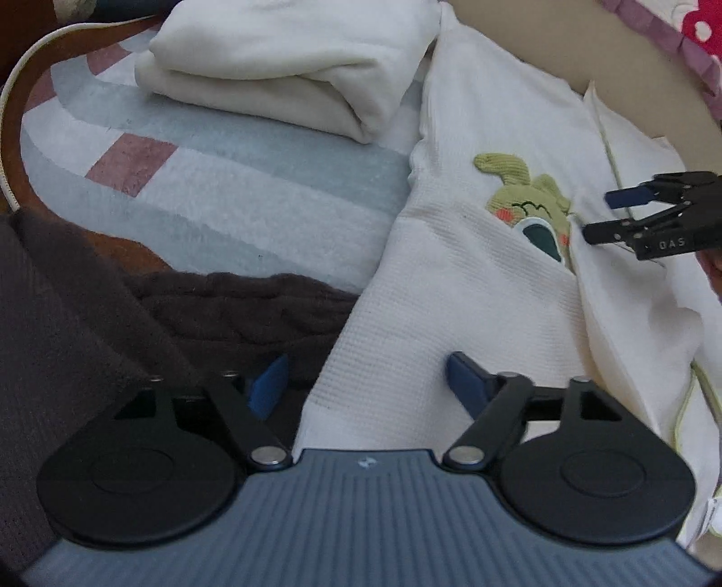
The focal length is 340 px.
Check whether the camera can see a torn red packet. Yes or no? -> no
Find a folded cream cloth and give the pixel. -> column 279, row 68
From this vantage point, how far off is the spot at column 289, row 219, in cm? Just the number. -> 20.1
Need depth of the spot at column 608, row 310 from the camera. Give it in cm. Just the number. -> 21.5
